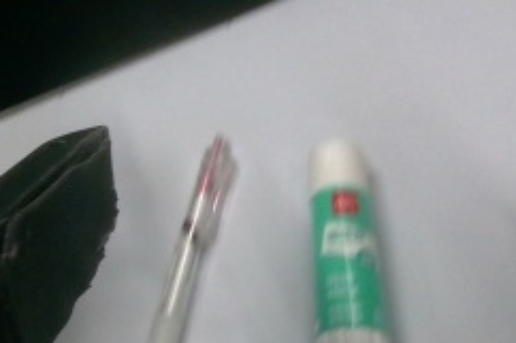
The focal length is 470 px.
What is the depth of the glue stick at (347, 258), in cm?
17.0
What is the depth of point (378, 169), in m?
0.221
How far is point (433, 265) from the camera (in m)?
0.183
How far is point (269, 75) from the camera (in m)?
0.286
